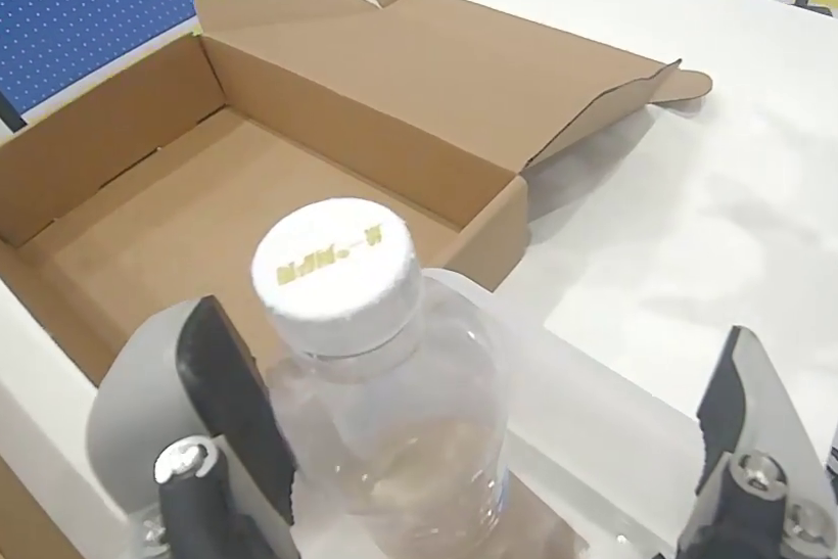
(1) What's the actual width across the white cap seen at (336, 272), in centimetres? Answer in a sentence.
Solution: From the image, the width of the white cap seen at (336, 272) is estimated at 3.3 cm.
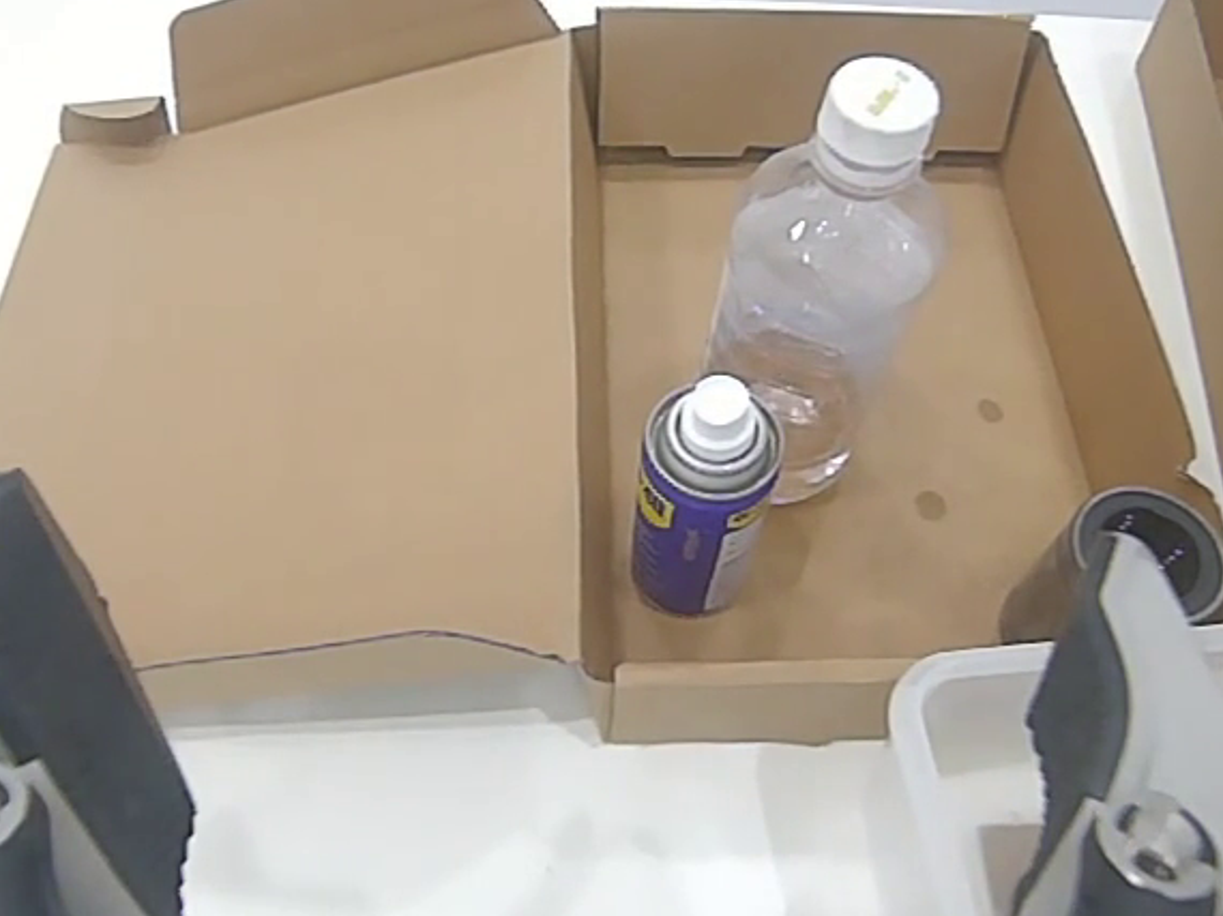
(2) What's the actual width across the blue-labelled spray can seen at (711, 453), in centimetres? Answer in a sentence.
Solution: From the image, the width of the blue-labelled spray can seen at (711, 453) is estimated at 4.0 cm.
